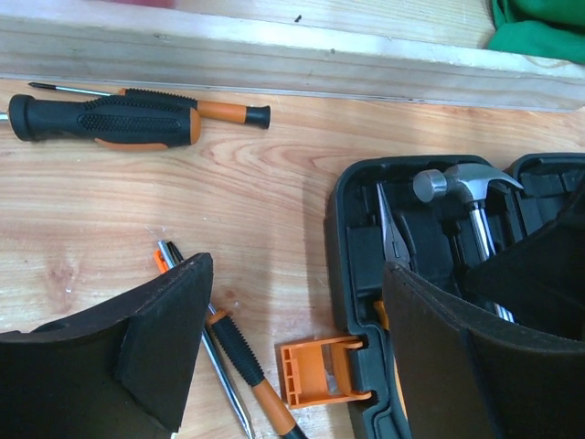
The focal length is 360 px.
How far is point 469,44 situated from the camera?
0.333 meters

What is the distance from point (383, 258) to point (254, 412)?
120 millimetres

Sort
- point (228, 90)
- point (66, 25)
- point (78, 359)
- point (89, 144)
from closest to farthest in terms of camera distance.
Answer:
1. point (78, 359)
2. point (66, 25)
3. point (89, 144)
4. point (228, 90)

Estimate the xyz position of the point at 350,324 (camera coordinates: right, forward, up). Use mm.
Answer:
(30, 202, -57)

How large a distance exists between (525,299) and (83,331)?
0.207 metres

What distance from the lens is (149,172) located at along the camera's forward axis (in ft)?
0.722

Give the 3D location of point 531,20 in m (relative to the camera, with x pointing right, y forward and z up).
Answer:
(0.218, 0.329, 0.188)

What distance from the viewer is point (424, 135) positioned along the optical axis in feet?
0.969

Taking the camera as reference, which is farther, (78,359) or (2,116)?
(2,116)

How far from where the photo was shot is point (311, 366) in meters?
0.215

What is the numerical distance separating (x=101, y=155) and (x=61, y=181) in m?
0.026

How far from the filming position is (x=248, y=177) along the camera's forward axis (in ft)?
0.785

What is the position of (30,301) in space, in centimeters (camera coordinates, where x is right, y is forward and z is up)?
(-14.1, 18.6, -4.1)

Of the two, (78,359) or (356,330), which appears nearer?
(78,359)

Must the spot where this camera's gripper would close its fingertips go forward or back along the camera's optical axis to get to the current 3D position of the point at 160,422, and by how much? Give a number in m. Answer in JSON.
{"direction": "back", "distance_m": 0.052}

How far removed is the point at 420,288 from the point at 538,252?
4.46 inches

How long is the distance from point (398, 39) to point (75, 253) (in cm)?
24.2

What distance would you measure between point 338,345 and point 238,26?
19.4cm

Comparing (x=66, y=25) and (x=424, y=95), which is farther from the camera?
(x=424, y=95)

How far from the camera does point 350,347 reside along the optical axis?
20.2 centimetres

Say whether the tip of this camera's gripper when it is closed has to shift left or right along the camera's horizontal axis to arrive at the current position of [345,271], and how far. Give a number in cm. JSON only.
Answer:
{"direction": "right", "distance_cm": 2.9}

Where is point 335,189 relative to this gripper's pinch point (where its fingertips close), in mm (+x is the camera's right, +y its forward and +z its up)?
(24, 73, 39)

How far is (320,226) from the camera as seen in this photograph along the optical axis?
0.247 meters

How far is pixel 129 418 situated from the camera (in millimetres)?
80

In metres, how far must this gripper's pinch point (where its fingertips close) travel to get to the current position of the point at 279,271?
0.083

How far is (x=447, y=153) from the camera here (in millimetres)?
299

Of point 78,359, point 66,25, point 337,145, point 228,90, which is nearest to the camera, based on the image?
point 78,359
